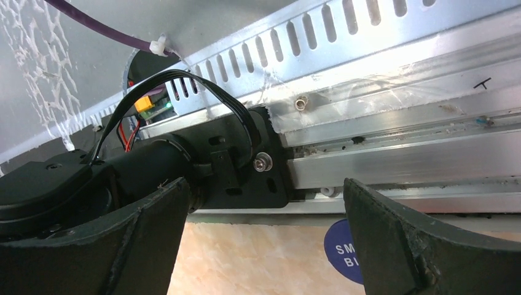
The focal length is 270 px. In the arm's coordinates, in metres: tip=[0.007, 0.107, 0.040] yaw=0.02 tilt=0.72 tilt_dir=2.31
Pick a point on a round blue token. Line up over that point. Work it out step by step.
Round blue token: at (339, 247)
Spot straight below the gripper: (289, 161)
Error right in the picture ≈ 0.039 m
Error up in the picture ≈ -0.053 m
Picture right, in the arm's axes = (cos(yaw), sin(yaw)) = (cos(0.02), sin(0.02)) = (1.000, 0.020)
Picture up, in the arm's axes = (-sin(yaw), cos(yaw)) = (-0.020, 1.000)
Move = error right * picture right + error up * picture up = 0.039 * (1.000, 0.020) + (-0.053) * (-0.020, 1.000) = (0.040, -0.052) m
New position = tip + move = (0.007, 0.107) + (0.040, -0.052) = (0.047, 0.055) m
Distance to move = sqrt(0.040^2 + (-0.052)^2) = 0.066 m
Lined up to begin with (within 0.02 m)? 0.066 >= 0.02, so no
